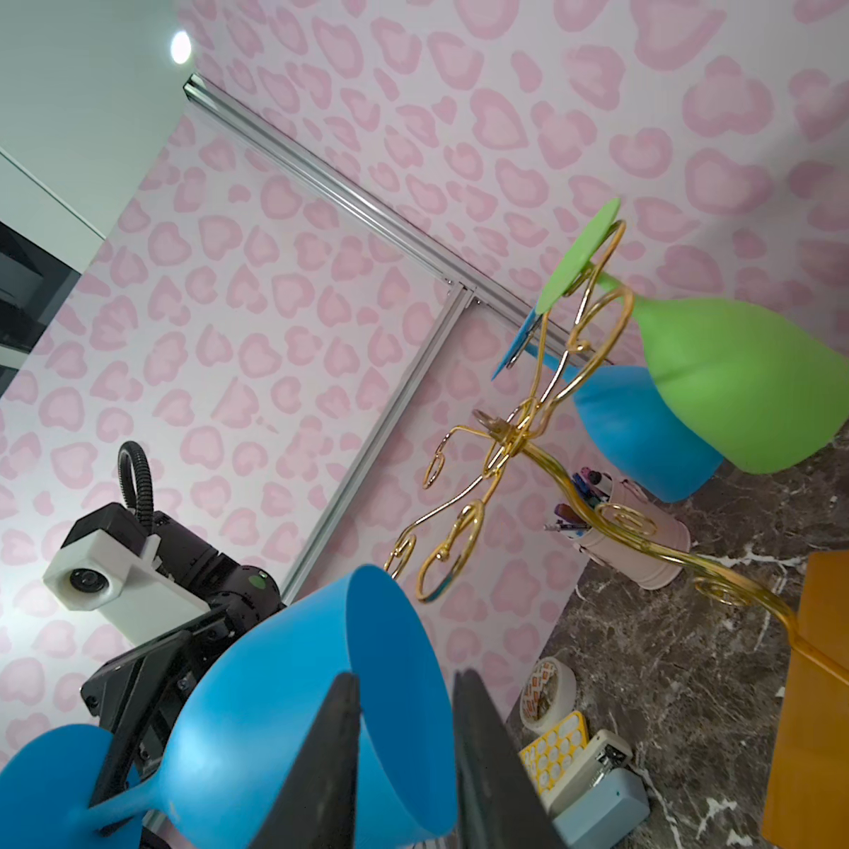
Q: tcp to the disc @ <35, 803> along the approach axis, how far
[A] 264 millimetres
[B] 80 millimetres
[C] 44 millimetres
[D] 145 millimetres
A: C
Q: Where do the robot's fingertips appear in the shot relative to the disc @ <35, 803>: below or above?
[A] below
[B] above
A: B
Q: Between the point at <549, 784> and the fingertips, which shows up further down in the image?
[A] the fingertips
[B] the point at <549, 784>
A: B
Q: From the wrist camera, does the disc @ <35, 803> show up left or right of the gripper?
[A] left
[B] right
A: A
